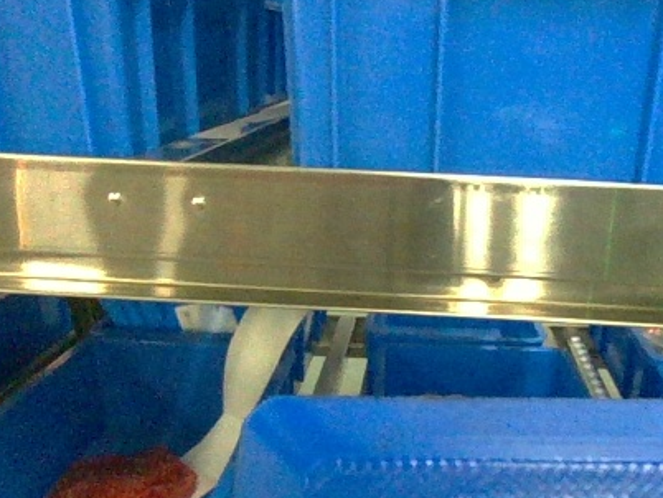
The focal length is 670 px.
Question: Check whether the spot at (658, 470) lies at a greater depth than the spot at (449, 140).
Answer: nope

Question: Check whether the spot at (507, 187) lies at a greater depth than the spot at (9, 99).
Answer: nope

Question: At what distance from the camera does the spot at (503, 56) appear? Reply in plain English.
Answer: Depth: 16.4 inches.

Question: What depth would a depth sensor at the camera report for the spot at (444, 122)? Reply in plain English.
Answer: Maybe 17.2 inches.

